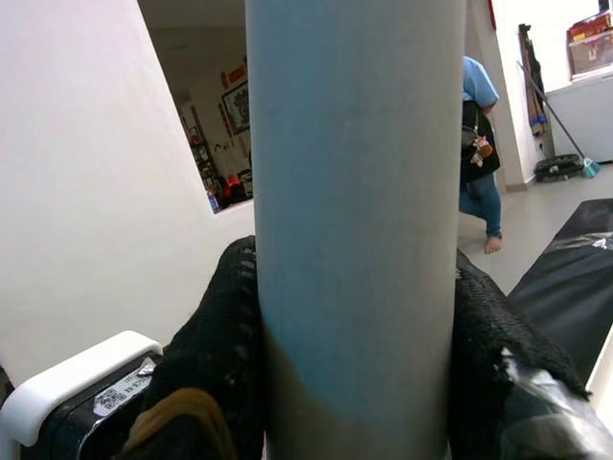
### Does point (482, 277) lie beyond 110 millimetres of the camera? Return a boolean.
false

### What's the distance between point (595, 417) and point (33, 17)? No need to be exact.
107 centimetres

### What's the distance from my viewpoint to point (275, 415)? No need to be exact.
7 centimetres

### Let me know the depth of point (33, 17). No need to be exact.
81 centimetres

